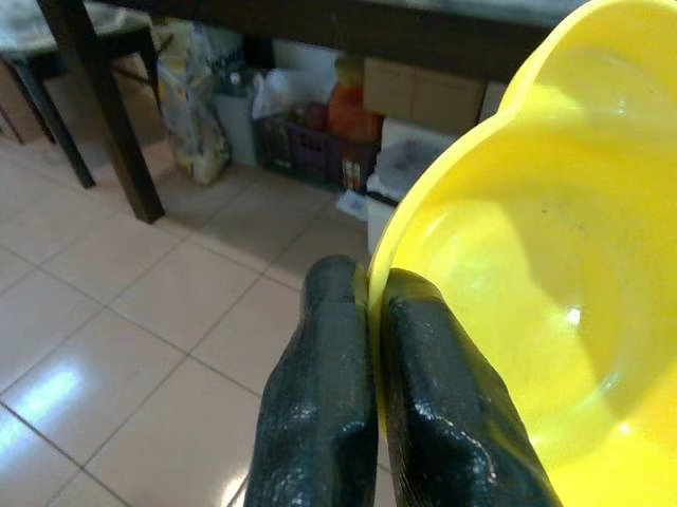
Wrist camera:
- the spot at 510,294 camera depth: 0.13 m
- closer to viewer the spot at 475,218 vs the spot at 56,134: the spot at 475,218
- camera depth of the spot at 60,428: 0.84 m
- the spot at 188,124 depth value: 1.25 m
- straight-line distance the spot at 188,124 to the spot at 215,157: 0.15 m
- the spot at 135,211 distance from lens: 1.23 m
